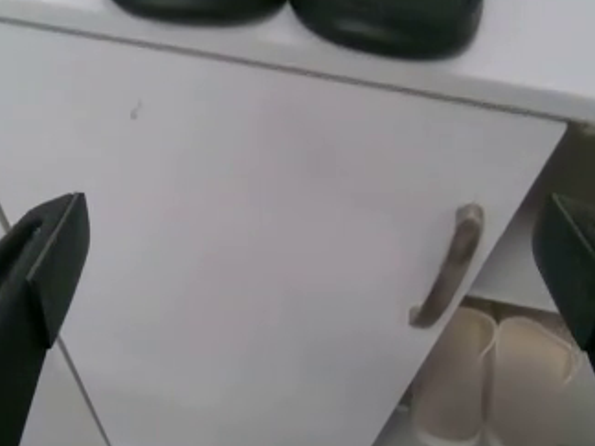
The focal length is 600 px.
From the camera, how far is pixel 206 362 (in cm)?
42.1

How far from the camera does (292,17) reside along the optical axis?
8.86 inches

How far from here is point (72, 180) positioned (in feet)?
0.964

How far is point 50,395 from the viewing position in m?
0.780

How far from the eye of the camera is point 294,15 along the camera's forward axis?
22.6 centimetres

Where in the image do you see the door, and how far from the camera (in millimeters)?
(239, 281), 340 millimeters

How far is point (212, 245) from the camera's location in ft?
1.040
